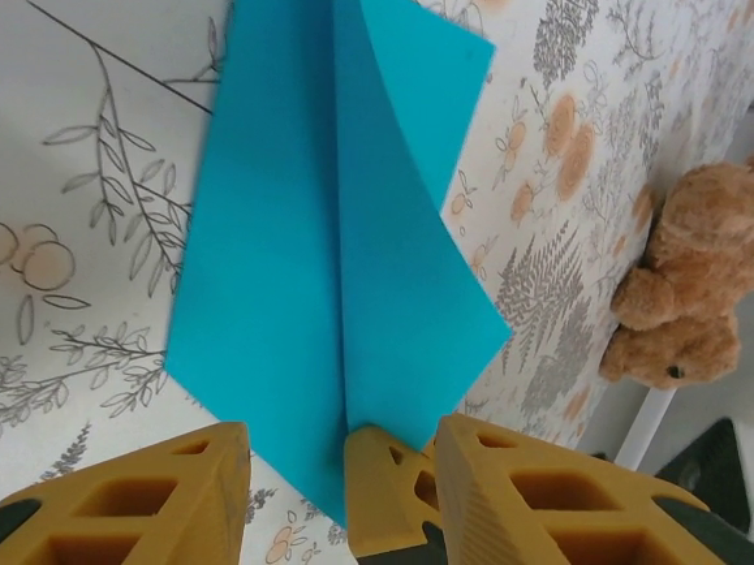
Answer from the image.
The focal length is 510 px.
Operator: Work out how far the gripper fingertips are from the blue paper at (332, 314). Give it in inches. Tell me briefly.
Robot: roughly 2.4 inches
